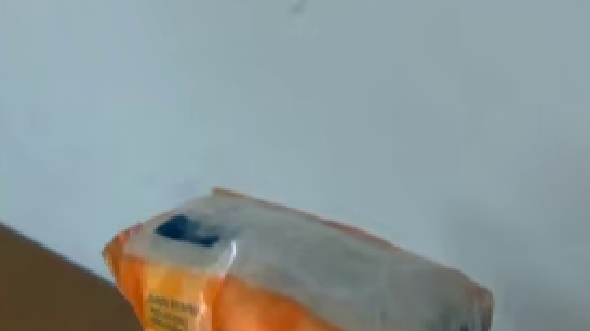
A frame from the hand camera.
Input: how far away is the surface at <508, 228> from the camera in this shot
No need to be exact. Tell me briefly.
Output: The surface at <508, 228> sits about 32 centimetres away.
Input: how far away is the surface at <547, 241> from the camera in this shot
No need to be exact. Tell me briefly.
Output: The surface at <547, 241> sits about 31 centimetres away.
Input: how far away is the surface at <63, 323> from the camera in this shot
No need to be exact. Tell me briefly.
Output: The surface at <63, 323> sits about 54 centimetres away.
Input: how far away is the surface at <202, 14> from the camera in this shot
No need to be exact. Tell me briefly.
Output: The surface at <202, 14> sits about 35 centimetres away.
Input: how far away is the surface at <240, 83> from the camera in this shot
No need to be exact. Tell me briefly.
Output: The surface at <240, 83> sits about 36 centimetres away.
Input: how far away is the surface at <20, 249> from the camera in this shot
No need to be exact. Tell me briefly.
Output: The surface at <20, 249> sits about 60 centimetres away.
